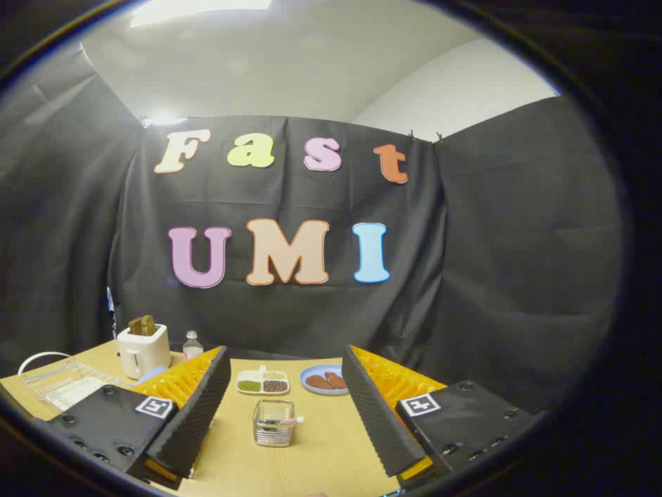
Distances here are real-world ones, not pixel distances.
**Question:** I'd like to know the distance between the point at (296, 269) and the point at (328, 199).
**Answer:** about 40.9 cm

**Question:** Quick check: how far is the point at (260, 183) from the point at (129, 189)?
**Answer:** about 75.4 cm

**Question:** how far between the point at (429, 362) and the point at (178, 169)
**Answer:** about 173.4 cm

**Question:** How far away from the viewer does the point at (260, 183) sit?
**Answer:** about 102.6 cm

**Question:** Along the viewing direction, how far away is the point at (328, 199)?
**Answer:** about 108.1 cm

